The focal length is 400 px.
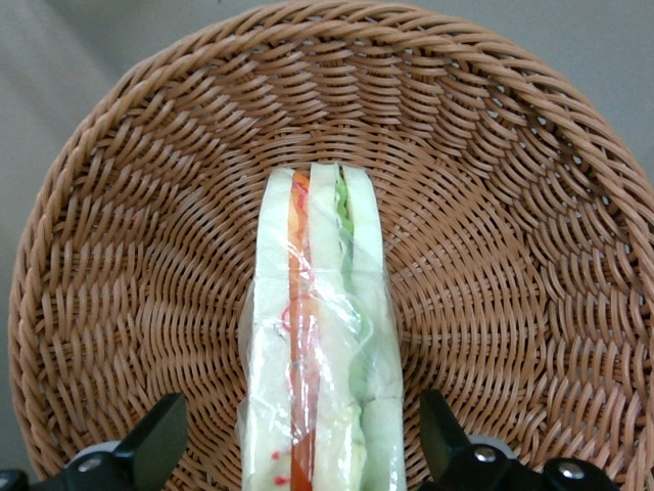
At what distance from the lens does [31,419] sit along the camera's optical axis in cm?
18.3

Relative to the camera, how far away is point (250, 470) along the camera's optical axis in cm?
10.7

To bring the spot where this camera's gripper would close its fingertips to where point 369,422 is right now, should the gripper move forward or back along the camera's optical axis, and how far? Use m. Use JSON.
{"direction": "back", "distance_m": 0.048}

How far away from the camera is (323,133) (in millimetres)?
209

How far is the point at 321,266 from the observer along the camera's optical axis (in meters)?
0.150

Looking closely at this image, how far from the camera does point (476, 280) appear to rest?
0.667 feet

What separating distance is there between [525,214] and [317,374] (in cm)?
13.4

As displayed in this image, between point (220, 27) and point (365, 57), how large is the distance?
0.064 metres

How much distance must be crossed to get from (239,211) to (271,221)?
5.1 cm

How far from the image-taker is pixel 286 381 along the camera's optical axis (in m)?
0.121

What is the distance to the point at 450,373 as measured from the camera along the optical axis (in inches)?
8.12

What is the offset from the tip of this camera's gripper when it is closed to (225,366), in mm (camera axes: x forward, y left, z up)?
(52, 45, -10)

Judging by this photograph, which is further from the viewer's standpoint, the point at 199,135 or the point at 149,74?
the point at 199,135

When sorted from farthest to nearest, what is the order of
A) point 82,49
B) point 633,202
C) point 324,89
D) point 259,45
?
point 82,49, point 324,89, point 259,45, point 633,202

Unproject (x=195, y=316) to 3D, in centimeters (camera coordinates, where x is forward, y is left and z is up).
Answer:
(21.9, 7.4, -3.6)

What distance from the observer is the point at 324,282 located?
145 millimetres

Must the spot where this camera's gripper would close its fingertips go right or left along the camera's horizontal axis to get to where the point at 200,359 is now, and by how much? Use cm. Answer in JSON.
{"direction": "left", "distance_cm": 5.9}

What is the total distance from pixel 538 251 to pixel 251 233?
5.75 inches

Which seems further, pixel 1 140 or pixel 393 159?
pixel 1 140

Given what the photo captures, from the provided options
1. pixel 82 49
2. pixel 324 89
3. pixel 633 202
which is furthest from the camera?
pixel 82 49

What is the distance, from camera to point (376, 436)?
0.113m

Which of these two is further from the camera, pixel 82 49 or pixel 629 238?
pixel 82 49

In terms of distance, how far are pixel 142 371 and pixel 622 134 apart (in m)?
0.293

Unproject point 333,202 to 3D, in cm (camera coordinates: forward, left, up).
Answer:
(17.1, -0.1, 2.1)

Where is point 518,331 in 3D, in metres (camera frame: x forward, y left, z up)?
(0.201, -0.096, -0.041)

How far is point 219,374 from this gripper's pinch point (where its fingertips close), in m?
0.074

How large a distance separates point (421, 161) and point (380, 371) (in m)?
0.120
